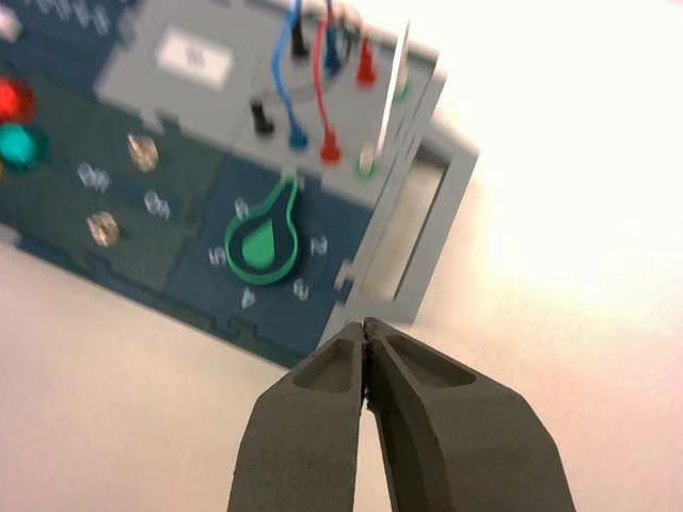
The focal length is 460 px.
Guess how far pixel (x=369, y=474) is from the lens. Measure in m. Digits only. 0.339
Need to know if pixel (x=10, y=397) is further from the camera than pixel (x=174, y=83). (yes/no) yes
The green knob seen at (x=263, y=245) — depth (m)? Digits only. 0.256
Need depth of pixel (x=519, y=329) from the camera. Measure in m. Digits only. 0.354
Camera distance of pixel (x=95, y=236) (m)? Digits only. 0.281
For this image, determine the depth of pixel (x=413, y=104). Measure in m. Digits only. 0.289
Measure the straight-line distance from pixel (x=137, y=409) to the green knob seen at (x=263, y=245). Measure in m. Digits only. 0.193
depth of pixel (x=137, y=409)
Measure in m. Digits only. 0.349
